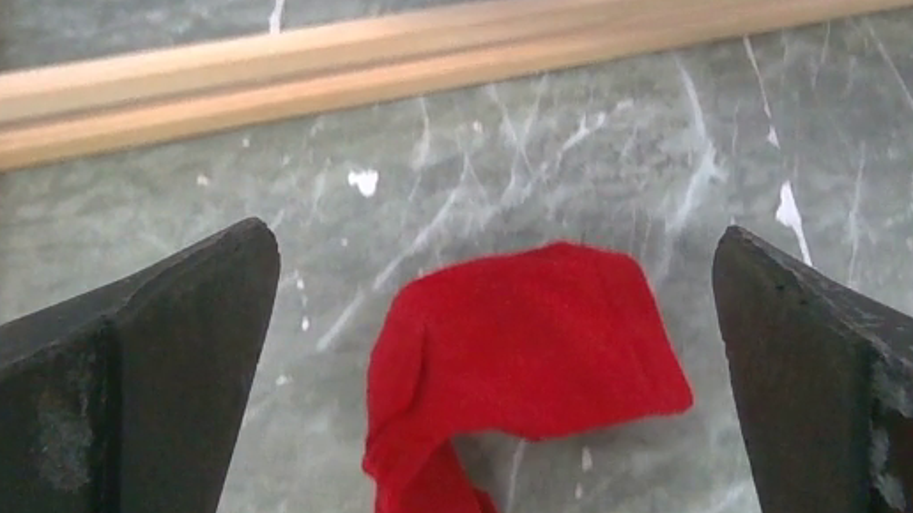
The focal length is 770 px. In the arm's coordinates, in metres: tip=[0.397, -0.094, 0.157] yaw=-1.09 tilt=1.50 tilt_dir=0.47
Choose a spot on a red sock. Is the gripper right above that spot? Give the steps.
Red sock: at (522, 347)
Going straight down, the gripper lands at: (459, 374)
Offset right in the image ~ 0.019 m
Offset up in the image ~ 0.010 m
Image right, in the arm's axes = (cos(yaw), sin(yaw)) = (cos(-1.09), sin(-1.09)) = (0.462, -0.887)
Image up, in the arm's axes = (-sin(yaw), cos(yaw)) = (0.887, 0.462)
Move = offset right * image right + offset up * image up = 0.019 * (0.462, -0.887) + 0.010 * (0.887, 0.462) = (0.018, -0.012) m
Goal = tip + move = (0.397, -0.094) + (0.018, -0.012) = (0.415, -0.106) m
Distance to move = sqrt(0.018**2 + (-0.012)**2) = 0.022 m
Lined up (within 0.02 m)? 0.022 >= 0.02, so no
